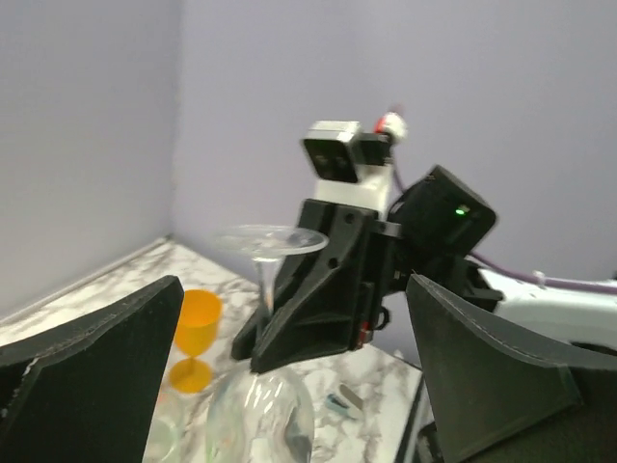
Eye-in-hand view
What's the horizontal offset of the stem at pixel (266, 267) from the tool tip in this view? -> Left by 1.8 centimetres.
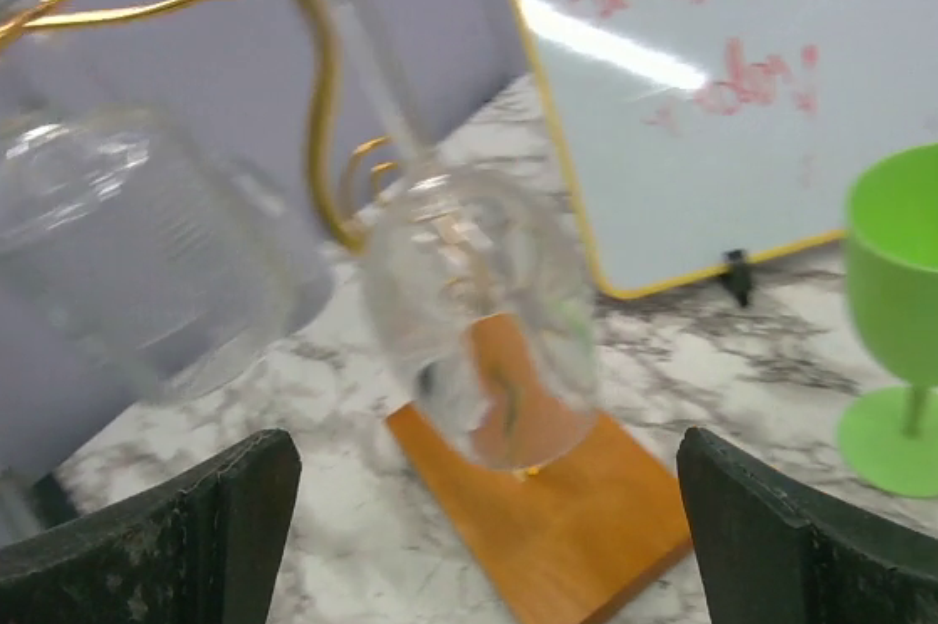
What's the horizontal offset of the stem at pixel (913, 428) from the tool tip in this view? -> Right by 23.1 centimetres.
